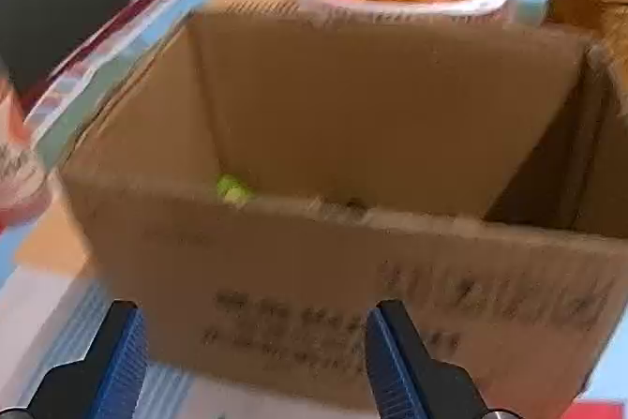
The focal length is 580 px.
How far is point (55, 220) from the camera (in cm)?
43.9
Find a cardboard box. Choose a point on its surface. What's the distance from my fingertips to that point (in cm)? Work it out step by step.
Where the fingertips would meet: at (261, 319), depth ≈ 12.9 cm
Cardboard box: at (458, 171), depth ≈ 33.2 cm
Ahead = object depth − fingertip depth = 33.2 − 12.9 = 20.3 cm
Right of the fingertips ≈ 12.0 cm
Down from the fingertips ≈ -3.0 cm
Total distance = √(ahead² + right² + down²) = √(20.3² + 12.0² + (-3.0)²) = 23.8 cm
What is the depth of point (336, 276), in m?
0.205
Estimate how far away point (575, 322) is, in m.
0.178
